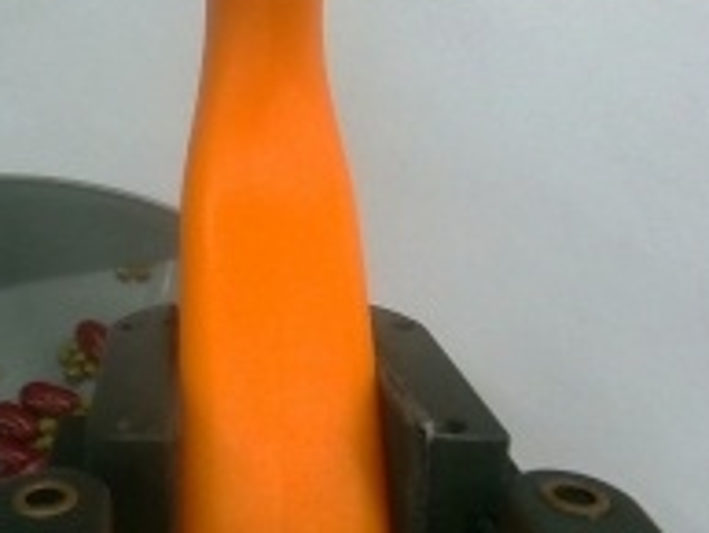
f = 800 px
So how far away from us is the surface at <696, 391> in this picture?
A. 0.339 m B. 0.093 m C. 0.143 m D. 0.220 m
D.
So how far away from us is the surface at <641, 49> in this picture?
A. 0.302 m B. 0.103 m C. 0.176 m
A.
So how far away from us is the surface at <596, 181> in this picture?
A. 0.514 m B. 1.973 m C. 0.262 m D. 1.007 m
C.
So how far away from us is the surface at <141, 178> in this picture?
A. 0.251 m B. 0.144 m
A.
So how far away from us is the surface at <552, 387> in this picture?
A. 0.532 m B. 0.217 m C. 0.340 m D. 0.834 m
B.
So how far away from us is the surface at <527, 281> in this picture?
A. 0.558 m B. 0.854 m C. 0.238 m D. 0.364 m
C.
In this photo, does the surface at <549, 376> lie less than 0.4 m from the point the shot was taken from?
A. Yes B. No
A.
